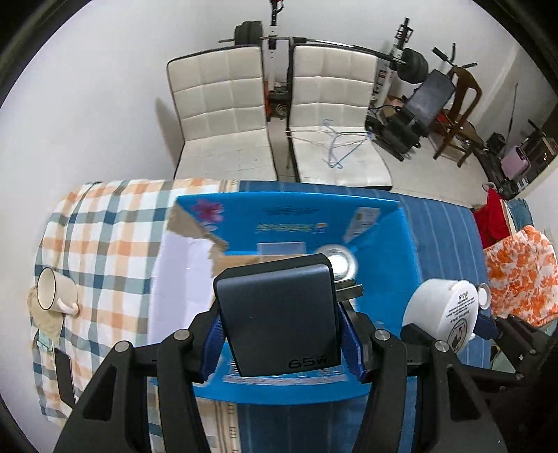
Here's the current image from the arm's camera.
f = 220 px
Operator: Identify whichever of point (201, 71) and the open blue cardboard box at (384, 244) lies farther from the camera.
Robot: point (201, 71)
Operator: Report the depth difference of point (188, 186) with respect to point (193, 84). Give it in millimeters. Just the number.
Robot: -257
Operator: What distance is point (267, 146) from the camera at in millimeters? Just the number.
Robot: 857
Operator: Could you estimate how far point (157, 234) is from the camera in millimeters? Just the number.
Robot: 357
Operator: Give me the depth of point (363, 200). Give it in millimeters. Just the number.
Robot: 277
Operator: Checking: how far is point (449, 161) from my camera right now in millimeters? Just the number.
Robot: 1522
